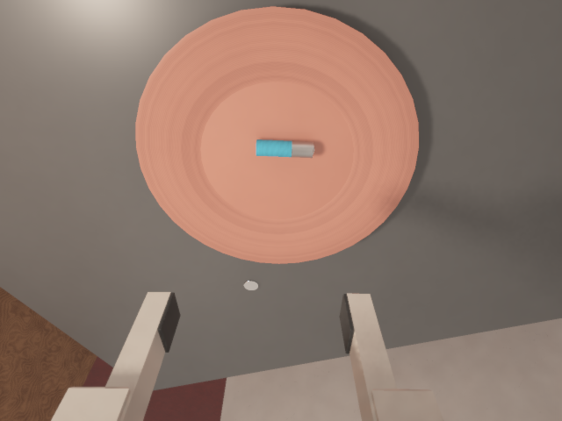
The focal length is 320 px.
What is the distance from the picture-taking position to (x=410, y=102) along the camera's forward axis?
0.816 feet

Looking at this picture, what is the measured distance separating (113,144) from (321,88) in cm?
19.5

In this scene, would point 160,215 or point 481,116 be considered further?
point 160,215

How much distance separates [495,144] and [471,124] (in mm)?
34

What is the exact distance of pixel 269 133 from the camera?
28.2 cm

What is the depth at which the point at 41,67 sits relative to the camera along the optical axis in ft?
0.84

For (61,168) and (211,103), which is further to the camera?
(61,168)

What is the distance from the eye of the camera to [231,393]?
0.86m

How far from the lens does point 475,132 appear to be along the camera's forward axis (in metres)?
0.28

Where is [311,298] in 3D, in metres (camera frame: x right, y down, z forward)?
(0.040, 0.118, 0.427)

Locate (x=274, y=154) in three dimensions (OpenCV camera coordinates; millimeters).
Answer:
(-6, -49, 280)

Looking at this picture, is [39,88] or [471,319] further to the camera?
[471,319]

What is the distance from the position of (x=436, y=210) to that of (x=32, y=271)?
489 millimetres

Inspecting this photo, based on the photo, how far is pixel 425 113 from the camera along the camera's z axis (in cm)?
27.3

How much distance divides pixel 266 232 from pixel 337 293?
144 millimetres

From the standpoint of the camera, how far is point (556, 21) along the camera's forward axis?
230 mm

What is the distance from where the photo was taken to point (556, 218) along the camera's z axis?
1.111 feet
